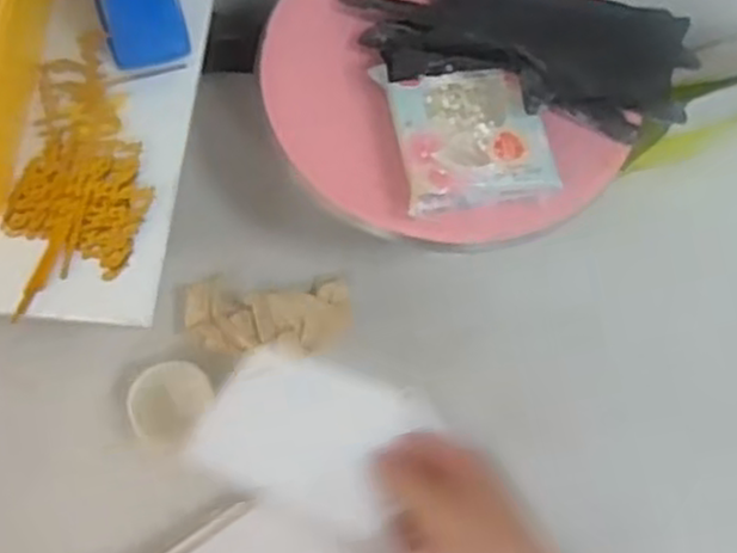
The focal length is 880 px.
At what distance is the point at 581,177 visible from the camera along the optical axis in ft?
2.213

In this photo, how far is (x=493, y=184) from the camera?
0.623 m

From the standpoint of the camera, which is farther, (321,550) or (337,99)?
(337,99)

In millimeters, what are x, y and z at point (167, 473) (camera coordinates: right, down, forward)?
(-157, 154, 683)

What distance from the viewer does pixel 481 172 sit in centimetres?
62.0

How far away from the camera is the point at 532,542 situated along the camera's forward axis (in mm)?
496

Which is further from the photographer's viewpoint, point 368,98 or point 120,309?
point 368,98

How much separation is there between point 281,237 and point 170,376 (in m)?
0.169

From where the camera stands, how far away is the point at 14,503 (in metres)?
0.666

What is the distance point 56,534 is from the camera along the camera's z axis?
657mm

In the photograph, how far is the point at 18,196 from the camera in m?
0.612

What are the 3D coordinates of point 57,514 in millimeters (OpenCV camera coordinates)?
(-237, 181, 662)

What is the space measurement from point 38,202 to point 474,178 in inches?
12.01

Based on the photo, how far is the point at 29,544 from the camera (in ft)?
2.148

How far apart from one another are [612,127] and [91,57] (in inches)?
15.70

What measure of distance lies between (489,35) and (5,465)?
1.627ft

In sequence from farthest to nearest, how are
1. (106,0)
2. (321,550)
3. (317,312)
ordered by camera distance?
(317,312), (106,0), (321,550)

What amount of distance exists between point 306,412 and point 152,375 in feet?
0.589

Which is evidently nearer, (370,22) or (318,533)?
(318,533)

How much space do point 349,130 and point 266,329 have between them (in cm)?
18.3

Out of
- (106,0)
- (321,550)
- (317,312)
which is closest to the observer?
(321,550)

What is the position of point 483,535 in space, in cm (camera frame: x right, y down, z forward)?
(6.6, 14.8, 50.4)

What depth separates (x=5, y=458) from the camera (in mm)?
679
